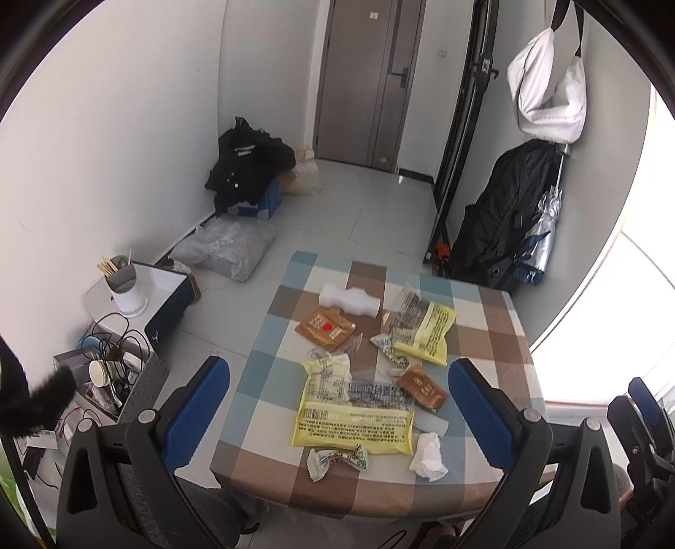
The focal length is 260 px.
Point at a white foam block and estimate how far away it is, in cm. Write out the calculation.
Position in the image: (350, 302)
Edge pixels: (320, 292), (379, 307)
Size in pixels = sqrt((379 - 320)^2 + (307 - 292)^2) = 61 px
Real size ≈ 9.1 cm
Distance from the camera = focal length * real size / size in pixels = 260 * 9.1 / 61 = 38.8 cm
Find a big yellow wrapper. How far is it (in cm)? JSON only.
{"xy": [355, 427], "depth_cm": 25.2}
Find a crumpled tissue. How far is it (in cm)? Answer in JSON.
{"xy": [428, 458], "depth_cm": 22.2}
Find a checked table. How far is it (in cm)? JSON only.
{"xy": [498, 338], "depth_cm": 37.7}
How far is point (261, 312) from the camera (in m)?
0.916
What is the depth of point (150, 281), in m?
0.766
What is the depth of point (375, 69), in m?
1.712
